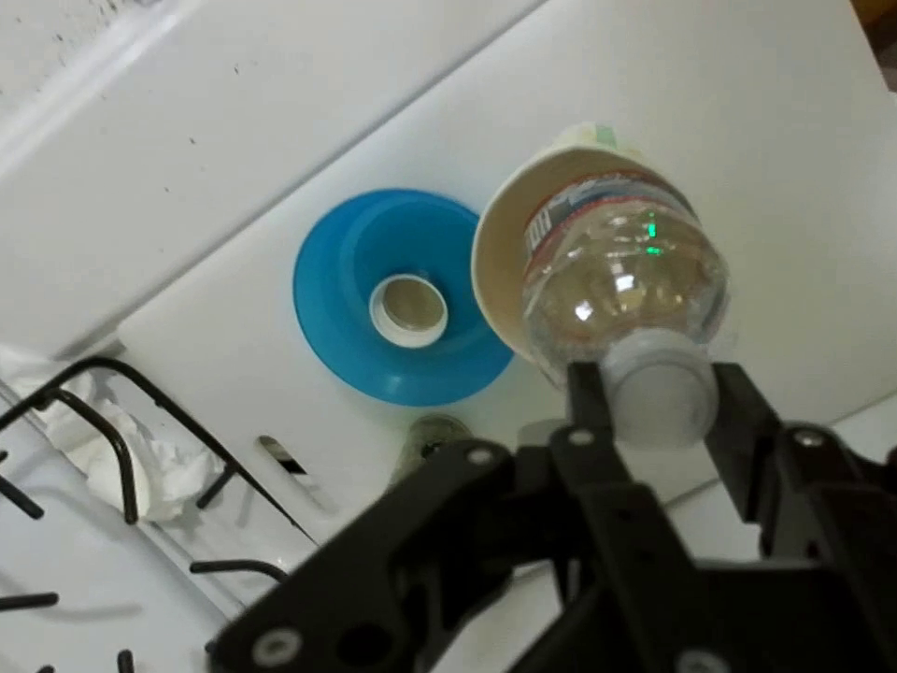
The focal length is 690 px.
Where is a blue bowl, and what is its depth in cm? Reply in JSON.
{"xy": [344, 279], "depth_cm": 38.4}
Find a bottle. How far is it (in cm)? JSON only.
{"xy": [625, 266], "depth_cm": 18.1}
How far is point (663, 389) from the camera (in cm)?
15.5
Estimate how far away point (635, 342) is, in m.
0.158
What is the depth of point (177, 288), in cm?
40.7
